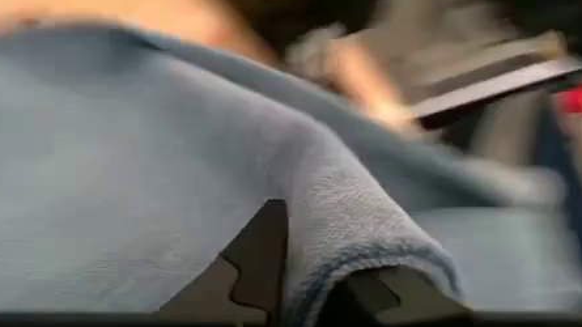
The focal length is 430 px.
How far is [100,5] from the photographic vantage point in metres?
0.361

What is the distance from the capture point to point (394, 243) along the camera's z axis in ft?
0.248

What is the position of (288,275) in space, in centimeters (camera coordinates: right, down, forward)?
(-0.1, 2.1, 8.1)

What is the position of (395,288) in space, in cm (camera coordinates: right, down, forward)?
(1.6, 1.9, 6.6)

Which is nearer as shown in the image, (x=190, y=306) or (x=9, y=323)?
(x=9, y=323)

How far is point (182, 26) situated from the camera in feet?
1.418

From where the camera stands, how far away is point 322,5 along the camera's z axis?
467 mm

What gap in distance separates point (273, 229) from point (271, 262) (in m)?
0.016

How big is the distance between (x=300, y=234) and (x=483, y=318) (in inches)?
2.06

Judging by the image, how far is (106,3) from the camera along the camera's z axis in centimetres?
36.7

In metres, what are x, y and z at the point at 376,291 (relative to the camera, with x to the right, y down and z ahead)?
(0.012, 0.019, 0.065)

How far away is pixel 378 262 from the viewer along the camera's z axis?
0.242 feet

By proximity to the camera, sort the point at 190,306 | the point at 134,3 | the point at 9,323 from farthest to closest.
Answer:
the point at 134,3, the point at 190,306, the point at 9,323

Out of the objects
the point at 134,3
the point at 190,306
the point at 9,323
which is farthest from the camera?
the point at 134,3

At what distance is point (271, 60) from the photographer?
519 mm

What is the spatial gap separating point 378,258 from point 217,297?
0.029 meters

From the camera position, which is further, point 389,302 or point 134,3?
point 134,3

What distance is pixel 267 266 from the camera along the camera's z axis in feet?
0.232

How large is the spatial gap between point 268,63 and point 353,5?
12.3cm

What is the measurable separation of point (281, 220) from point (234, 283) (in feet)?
0.100

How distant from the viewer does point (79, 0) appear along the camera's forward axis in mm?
346
